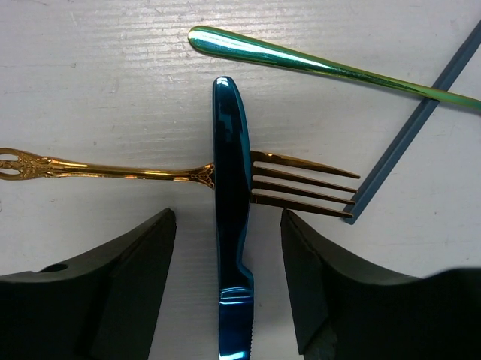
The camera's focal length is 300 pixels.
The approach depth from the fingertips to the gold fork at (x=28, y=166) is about 1.1 centimetres.
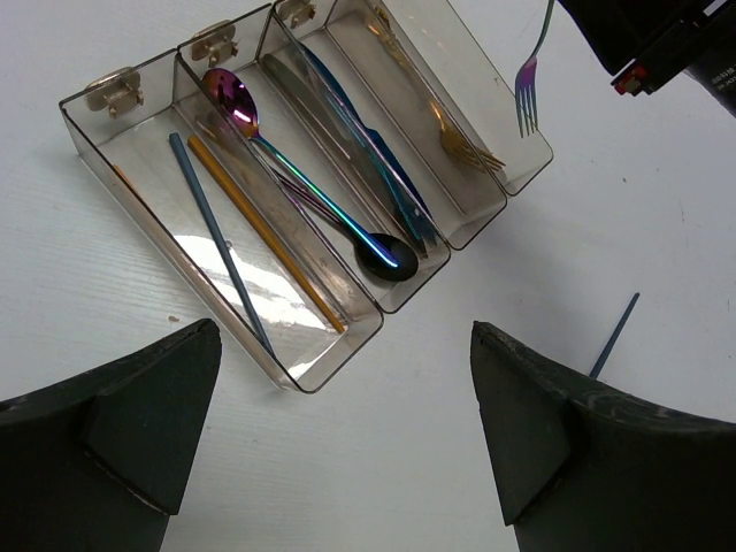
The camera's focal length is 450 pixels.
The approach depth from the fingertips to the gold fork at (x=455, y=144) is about 29.8 centimetres.
